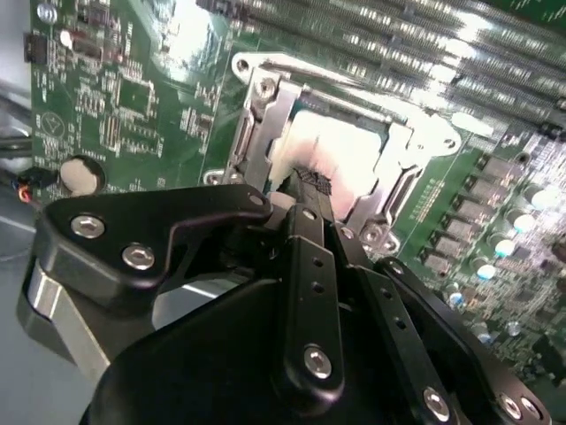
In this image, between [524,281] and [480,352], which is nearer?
[480,352]

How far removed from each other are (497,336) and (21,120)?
11.28 inches

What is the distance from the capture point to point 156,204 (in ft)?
0.285

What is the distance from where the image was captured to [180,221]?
0.085 metres

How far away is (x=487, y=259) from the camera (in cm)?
17.0

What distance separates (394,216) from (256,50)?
0.314 feet

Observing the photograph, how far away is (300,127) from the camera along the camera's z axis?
0.488 ft

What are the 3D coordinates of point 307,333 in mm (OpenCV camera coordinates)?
(5, 24, 67)

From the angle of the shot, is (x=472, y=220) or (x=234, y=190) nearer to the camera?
(x=234, y=190)

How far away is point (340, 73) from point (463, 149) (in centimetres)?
6.3

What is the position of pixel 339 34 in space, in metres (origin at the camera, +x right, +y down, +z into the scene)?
(0.023, -0.069, 0.136)

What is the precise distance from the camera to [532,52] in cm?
12.9

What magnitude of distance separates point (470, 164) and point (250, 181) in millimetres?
98

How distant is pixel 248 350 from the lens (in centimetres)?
6.7

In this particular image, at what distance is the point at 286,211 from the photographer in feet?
0.404

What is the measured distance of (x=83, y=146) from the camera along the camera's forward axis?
17.6 cm

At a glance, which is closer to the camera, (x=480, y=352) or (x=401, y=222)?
(x=480, y=352)

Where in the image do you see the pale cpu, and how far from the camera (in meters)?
(340, 159), 0.152 meters
